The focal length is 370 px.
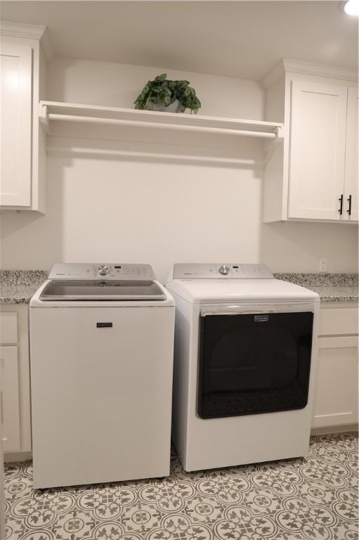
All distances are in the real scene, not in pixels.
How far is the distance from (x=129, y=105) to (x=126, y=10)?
0.61 m

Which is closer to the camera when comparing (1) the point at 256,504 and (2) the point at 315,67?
(1) the point at 256,504

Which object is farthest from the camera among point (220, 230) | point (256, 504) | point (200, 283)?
point (220, 230)

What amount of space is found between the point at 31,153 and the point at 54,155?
0.28 meters

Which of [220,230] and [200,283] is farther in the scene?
[220,230]

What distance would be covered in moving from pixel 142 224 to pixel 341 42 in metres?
1.53

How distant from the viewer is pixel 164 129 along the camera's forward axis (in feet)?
7.88

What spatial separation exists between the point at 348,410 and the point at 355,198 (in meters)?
1.32

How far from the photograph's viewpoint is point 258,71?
7.93ft

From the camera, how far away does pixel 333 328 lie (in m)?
2.18

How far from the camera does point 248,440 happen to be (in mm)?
1918

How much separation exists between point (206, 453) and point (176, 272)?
3.27ft

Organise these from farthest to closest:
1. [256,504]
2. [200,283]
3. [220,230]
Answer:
1. [220,230]
2. [200,283]
3. [256,504]

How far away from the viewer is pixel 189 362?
180 cm

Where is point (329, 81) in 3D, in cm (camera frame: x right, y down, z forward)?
(95, -119, 235)

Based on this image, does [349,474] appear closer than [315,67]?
Yes

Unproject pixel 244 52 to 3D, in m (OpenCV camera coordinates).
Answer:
(0.38, -1.27, 2.18)

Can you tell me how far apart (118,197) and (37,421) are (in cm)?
136

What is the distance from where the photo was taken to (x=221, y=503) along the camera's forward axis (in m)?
1.69

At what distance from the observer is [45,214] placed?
230 cm

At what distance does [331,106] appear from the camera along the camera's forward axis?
2.35 meters

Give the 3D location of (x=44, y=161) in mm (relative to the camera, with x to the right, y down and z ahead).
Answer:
(-807, -649, 2232)

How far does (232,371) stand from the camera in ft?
6.06
